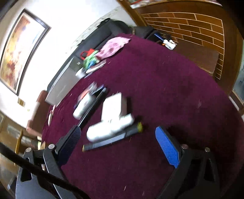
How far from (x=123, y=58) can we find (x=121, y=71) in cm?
6.5

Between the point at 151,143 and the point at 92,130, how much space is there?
0.112m

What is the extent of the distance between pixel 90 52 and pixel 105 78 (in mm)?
989

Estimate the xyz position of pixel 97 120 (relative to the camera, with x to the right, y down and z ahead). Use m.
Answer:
(-0.048, 0.048, 0.222)

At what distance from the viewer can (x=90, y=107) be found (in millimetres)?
244

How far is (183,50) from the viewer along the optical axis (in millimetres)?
452

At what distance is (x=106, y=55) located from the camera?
352 mm

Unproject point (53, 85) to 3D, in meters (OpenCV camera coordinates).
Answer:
(-0.476, -0.112, 0.577)

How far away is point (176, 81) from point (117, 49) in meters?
0.276

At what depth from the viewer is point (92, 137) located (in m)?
0.171

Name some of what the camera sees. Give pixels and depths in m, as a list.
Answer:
- white bottle (110,130): 0.155 m
- white box (114,105): 0.177 m

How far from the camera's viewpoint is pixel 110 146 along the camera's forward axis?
16.1cm

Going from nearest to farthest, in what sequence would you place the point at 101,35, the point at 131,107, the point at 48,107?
the point at 131,107, the point at 101,35, the point at 48,107

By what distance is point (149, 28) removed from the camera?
77.7 centimetres

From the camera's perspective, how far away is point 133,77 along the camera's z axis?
0.216 m

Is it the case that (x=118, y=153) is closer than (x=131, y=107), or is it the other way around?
(x=118, y=153)

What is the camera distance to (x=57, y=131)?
13.99 inches

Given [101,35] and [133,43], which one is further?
[101,35]
